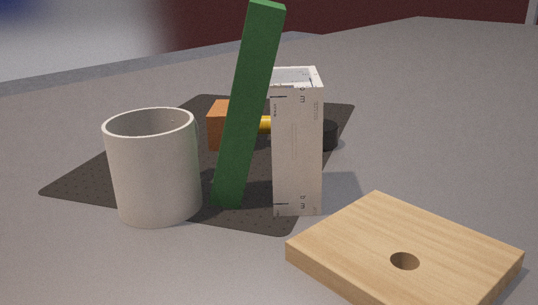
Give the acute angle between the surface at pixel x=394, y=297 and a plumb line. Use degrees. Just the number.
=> 90
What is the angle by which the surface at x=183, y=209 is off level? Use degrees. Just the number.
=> 90
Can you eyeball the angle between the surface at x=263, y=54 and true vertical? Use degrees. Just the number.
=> 0
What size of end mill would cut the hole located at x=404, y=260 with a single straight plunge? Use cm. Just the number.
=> 1.9
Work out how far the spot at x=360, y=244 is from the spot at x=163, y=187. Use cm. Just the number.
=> 16.2
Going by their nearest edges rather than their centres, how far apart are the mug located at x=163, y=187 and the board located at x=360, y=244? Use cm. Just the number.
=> 10.1
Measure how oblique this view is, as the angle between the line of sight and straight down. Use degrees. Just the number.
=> 66
